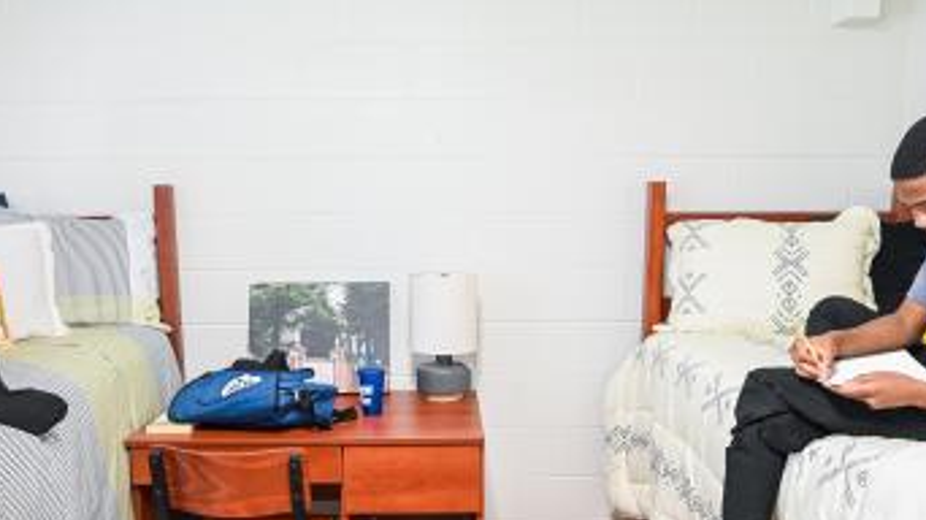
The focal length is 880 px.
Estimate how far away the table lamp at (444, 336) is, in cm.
262.9
